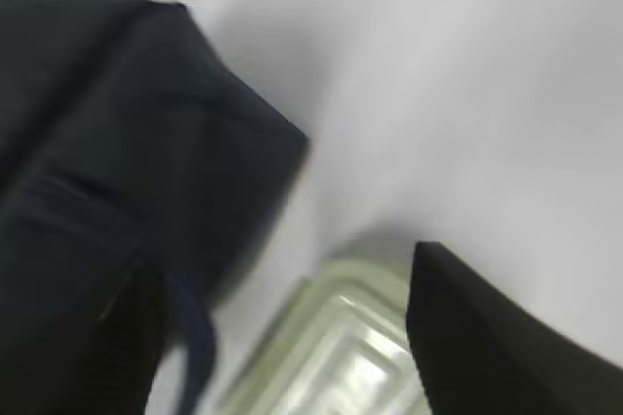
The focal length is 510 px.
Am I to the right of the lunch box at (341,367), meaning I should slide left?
no
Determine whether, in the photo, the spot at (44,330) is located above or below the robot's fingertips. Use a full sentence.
In the photo, the spot at (44,330) is below the robot's fingertips.
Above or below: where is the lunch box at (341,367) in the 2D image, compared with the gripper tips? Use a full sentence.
The lunch box at (341,367) appears below the gripper tips in the 2D image.
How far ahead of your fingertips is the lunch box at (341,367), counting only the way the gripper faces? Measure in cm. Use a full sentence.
Counting only the direction the gripper points, the lunch box at (341,367) is ahead of the jaw tips by 9.4cm.
